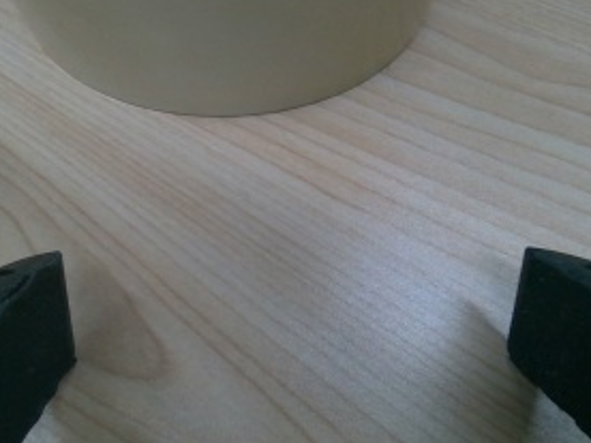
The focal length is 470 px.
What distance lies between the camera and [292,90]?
0.398 feet

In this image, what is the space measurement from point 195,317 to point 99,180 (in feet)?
0.143

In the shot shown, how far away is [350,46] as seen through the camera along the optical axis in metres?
0.117

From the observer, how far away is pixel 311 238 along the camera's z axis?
0.109 m

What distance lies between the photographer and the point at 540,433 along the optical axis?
0.093 metres

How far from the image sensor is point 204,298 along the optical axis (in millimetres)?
100

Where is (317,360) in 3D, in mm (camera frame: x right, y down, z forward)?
(4, 29, 96)

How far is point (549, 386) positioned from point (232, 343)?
5.7 cm

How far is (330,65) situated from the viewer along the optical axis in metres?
0.119

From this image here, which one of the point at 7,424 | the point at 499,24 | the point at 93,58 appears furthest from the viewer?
the point at 499,24

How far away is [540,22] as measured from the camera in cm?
15.3

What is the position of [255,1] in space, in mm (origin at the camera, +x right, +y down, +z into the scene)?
(-8, -45, 96)

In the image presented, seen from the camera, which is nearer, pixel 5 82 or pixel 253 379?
pixel 253 379

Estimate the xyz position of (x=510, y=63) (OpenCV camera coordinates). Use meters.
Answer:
(0.062, -0.046, 0.143)

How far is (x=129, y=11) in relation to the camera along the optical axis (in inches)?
3.81

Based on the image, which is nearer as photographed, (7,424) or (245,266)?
(7,424)

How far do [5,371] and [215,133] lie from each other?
0.260 feet

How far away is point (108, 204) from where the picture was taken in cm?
10.9

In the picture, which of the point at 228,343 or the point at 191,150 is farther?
the point at 191,150

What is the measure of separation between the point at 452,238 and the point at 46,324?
0.289ft

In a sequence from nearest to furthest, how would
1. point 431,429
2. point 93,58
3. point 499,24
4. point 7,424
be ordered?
point 7,424, point 431,429, point 93,58, point 499,24

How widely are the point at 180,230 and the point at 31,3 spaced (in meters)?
0.068

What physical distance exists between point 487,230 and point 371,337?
40 millimetres
